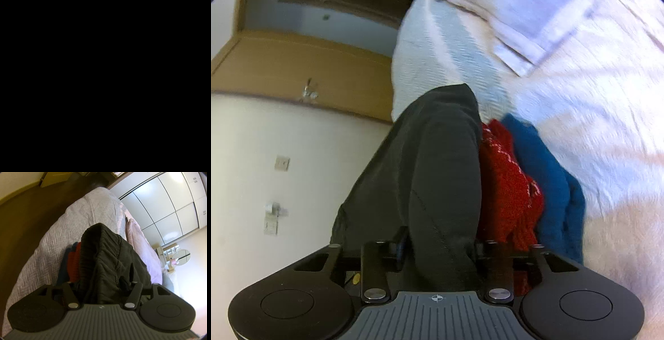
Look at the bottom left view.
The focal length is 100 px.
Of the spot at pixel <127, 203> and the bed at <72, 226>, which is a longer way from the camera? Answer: The spot at pixel <127, 203>.
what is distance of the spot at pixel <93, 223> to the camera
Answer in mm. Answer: 393 mm.
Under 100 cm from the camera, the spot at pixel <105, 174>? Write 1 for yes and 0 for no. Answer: 0
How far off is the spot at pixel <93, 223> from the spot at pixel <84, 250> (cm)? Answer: 29.6 cm.
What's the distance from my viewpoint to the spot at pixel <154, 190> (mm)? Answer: 1252 mm.
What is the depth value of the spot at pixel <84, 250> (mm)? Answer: 128 mm.
